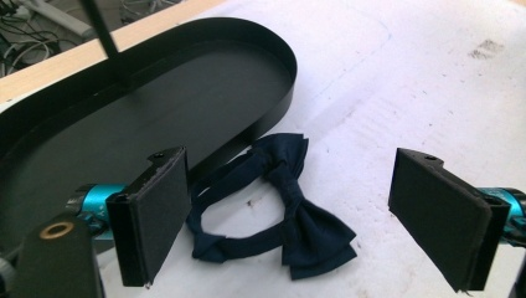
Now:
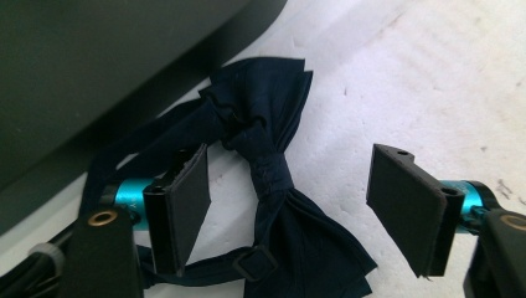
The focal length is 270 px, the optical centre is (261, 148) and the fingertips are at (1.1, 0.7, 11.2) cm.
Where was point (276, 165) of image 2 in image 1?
[294, 185]
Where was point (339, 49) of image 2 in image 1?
[321, 128]
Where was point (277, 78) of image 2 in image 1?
[289, 143]
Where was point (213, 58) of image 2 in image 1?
[252, 136]
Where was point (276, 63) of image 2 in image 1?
[287, 136]
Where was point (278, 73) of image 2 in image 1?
[289, 140]
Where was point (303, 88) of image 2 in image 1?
[304, 147]
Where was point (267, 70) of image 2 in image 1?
[283, 139]
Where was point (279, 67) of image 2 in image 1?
[290, 137]
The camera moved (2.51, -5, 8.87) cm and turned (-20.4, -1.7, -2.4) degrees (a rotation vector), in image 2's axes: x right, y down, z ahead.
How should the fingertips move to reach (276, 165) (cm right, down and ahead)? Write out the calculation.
In image 1: (294, 185)
Lens distortion: small
Without the rotation = (294, 185) rotated by (20.4, 1.7, 2.4) degrees = (303, 89)
Shift in y = 89 − 165 = -76 px
Pixels from centre = 89 − 148 = -59 px
Depth = (focal length × move down − pixels from centre × move ahead) ÷ shift = (270 × (-5) − (-59) × 8.87) ÷ (-76) = (-1350 − (-523.33)) ÷ (-76) = -826.67 ÷ (-76) = 10.9 cm
Right of the camera = (x − centre x) × depth ÷ focal length = (276 − 261) × 10.9 ÷ 270 = 0.6 cm
Down from the camera = (y − centre y) × depth ÷ focal length = (165 − 148) × 10.9 ÷ 270 = 0.7 cm
From the fingertips = (right, down, depth) − fingertips = (0.6, 0.7, 10.9) − (1.1, 0.7, 11.2) = (-0.5, 0.0, -0.3) cm
If I closed now, would that point be between the fingertips? yes
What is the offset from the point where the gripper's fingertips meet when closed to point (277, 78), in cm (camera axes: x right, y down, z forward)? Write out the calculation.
In image 1: (289, 143)
Lens distortion: small
Without the rotation = (289, 143) rotated by (20.4, 1.7, 2.4) degrees = (302, 43)
Shift in y = 43 − 78 = -35 px
Pixels from centre = 43 − 148 = -105 px
Depth = (focal length × move down − pixels from centre × move ahead) ÷ shift = (270 × (-5) − (-105) × 8.87) ÷ (-35) = (-1350 − (-931.35)) ÷ (-35) = -418.65 ÷ (-35) = 12.0 cm
Right of the camera = (x − centre x) × depth ÷ focal length = (277 − 261) × 12.0 ÷ 270 = 0.7 cm
Down from the camera = (y − centre y) × depth ÷ focal length = (78 − 148) × 12.0 ÷ 270 = -3.1 cm
From the fingertips = (right, down, depth) − fingertips = (0.7, -3.1, 12.0) − (1.1, 0.7, 11.2) = (-0.4, -3.8, 0.8) cm
If I closed now, would that point be between the fingertips? no
